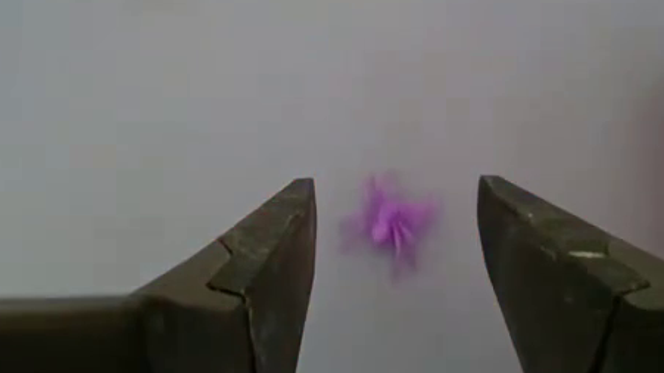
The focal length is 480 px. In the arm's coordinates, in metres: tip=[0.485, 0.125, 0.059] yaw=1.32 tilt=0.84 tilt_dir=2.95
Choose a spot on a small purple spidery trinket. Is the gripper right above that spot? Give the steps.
Small purple spidery trinket: pixel (390, 220)
Going straight down, the gripper lands at: (389, 259)
Gap right in the picture ≈ 0.000 m
Gap up in the picture ≈ 0.012 m
Picture right, in the arm's axes = (cos(yaw), sin(yaw)) = (cos(1.32), sin(1.32)) = (0.248, 0.969)
Picture up, in the arm's axes = (-sin(yaw), cos(yaw)) = (-0.969, 0.248)
Move = gap right * picture right + gap up * picture up = 0.000 * (0.248, 0.969) + 0.012 * (-0.969, 0.248) = (-0.012, 0.003) m
Target = tip + move = (0.485, 0.125) + (-0.012, 0.003) = (0.473, 0.128) m
Length of the move = sqrt((-0.012)^2 + 0.003^2) = 0.012 m
Lined up (within 0.02 m)? 0.012 < 0.02, so yes
